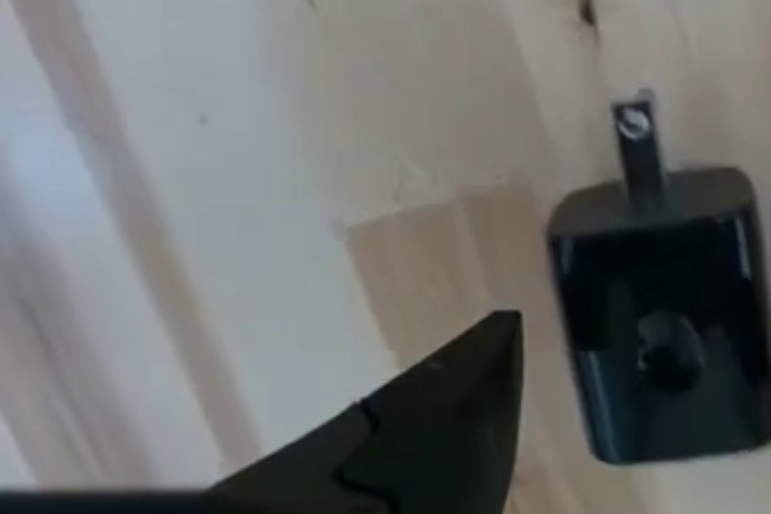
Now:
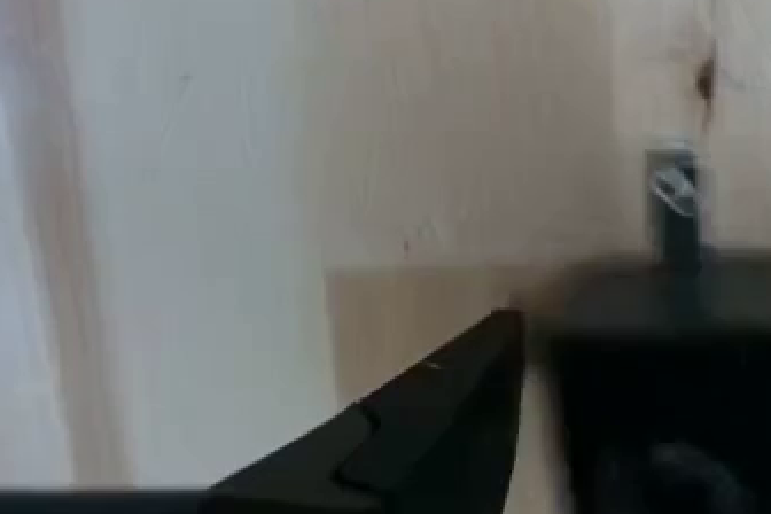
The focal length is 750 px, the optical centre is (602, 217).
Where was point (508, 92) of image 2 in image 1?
[440, 57]
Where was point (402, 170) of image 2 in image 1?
[378, 137]
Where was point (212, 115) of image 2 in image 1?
[231, 130]
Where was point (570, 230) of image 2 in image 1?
[515, 152]
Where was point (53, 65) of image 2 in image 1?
[111, 121]
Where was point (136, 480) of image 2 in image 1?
[250, 419]
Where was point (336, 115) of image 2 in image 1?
[319, 108]
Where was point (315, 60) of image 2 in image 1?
[293, 70]
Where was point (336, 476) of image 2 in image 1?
on the gripper
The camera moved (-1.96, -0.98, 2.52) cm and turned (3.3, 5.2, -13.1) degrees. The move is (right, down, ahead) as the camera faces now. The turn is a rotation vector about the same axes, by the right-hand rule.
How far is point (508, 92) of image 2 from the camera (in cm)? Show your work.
Same point in image 1: (440, 57)
Lens distortion: small
Without the rotation = (440, 57) rotated by (-3.3, -5.2, 13.1) degrees = (407, 58)
Shift in x = 407 - 508 = -101 px
Pixels from centre = 407 - 602 = -195 px
Depth = (focal length × move right - pixels from centre × move ahead) / shift = (750 × (-1.96) - (-195) × 2.52) / (-101) = (-1470 - (-491.4)) / (-101) = -978.6 / (-101) = 9.7 cm
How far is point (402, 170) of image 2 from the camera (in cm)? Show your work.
Same point in image 1: (378, 137)
Lens distortion: small
Without the rotation = (378, 137) rotated by (-3.3, -5.2, 13.1) degrees = (324, 121)
Shift in x = 324 - 402 = -78 px
Pixels from centre = 324 - 602 = -278 px
Depth = (focal length × move right - pixels from centre × move ahead) / shift = (750 × (-1.96) - (-278) × 2.52) / (-78) = (-1470 - (-700.56)) / (-78) = -769.44 / (-78) = 9.9 cm
